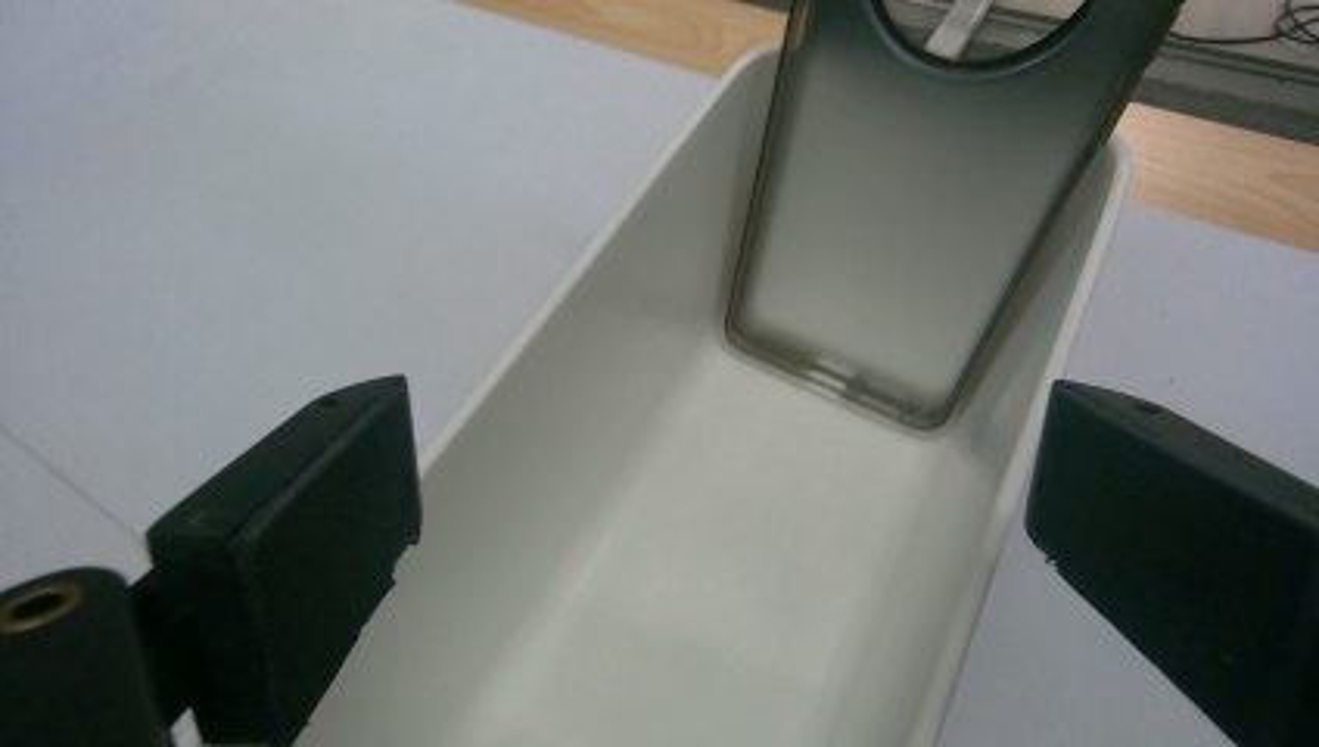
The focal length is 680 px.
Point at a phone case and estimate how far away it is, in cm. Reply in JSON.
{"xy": [919, 234], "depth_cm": 18.9}
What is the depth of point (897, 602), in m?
0.196
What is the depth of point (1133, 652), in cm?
18.5
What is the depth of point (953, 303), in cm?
19.5
